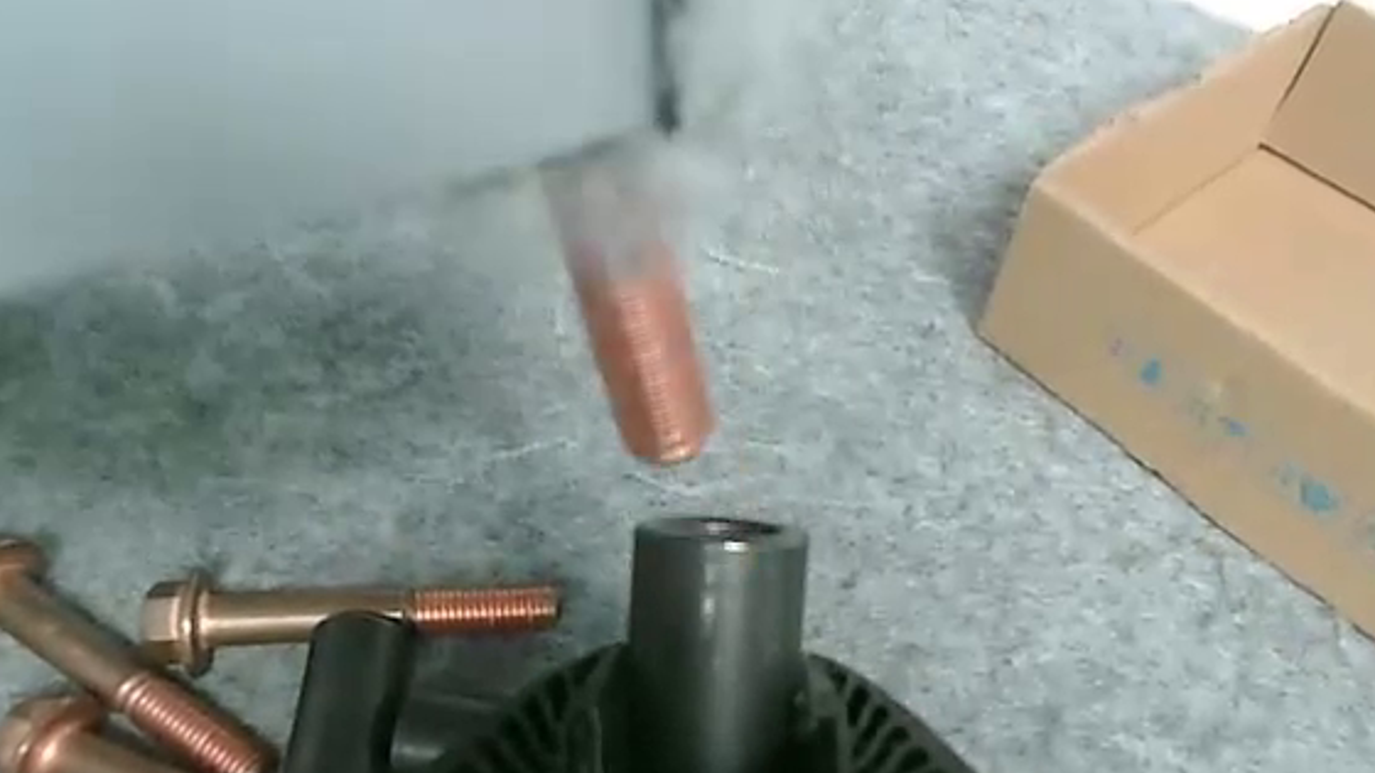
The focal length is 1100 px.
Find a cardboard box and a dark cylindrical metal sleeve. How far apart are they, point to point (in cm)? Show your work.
Cardboard box: pixel (1265, 276), depth ≈ 31.6 cm
Dark cylindrical metal sleeve: pixel (715, 656), depth ≈ 11.3 cm
Difference across the image ≈ 16.5 cm
Depth difference = 31.6 - 11.3 = 20.3 cm
Total distance = √(difference across the image² + depth difference²) = √(16.5² + 20.3²) = 26.2 cm
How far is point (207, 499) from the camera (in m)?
0.232
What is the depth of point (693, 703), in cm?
11.3
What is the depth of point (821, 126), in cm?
33.9
